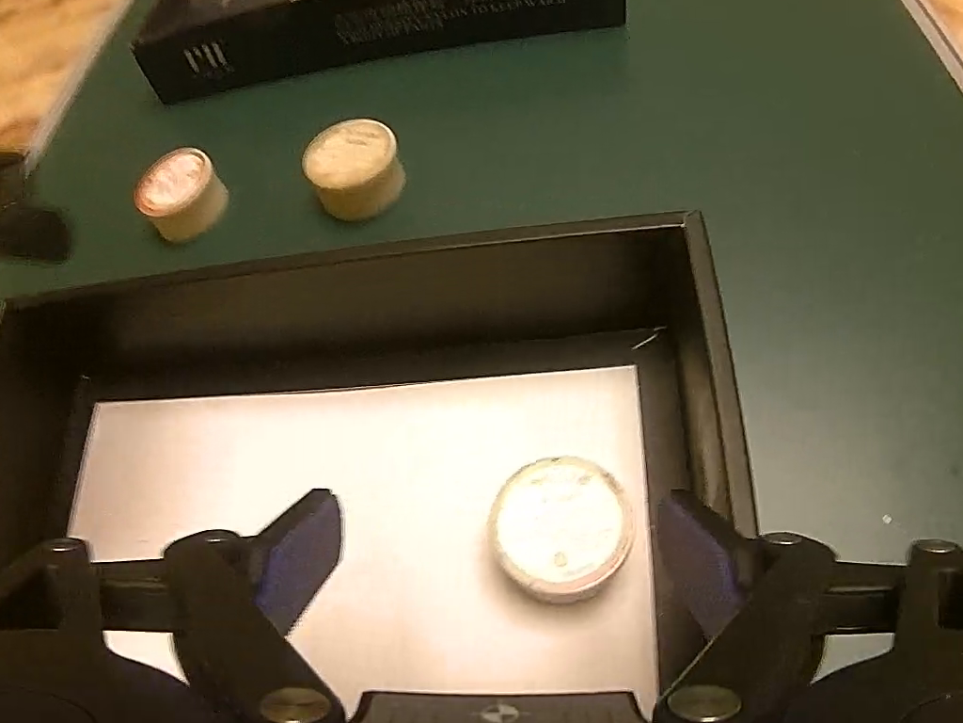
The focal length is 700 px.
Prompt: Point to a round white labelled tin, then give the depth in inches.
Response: (560, 530), 7.6 inches

